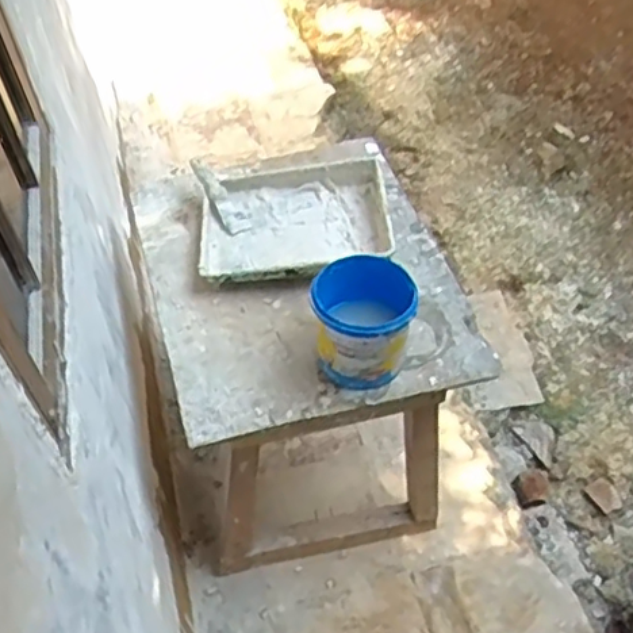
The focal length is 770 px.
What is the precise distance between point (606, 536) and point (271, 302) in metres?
1.037

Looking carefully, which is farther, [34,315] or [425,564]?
[425,564]

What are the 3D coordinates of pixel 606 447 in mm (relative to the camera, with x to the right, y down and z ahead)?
(751, 338, 1983)

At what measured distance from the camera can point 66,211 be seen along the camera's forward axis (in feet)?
4.094

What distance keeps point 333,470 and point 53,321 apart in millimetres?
904

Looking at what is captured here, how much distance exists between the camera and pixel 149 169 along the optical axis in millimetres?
2536

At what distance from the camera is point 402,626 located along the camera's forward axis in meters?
1.538

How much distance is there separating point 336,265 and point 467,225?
1.412 metres

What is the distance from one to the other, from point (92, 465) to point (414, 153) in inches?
82.83

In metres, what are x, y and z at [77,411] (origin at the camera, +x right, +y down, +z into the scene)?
(-0.308, 0.123, 0.991)

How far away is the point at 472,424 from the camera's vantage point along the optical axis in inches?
73.45

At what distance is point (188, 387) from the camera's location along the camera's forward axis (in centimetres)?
128.2

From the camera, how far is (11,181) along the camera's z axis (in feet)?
3.415

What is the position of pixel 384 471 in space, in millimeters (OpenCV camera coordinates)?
(156, 354, 1749)

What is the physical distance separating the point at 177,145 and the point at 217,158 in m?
0.159

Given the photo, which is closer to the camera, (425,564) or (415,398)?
(415,398)

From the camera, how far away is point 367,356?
3.894 feet

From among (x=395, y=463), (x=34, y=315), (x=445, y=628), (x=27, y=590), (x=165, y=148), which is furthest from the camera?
(x=165, y=148)

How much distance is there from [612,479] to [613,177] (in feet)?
4.007

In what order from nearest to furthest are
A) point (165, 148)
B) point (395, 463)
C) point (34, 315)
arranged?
point (34, 315) < point (395, 463) < point (165, 148)

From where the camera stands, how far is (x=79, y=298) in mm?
1158

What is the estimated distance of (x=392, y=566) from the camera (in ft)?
5.293
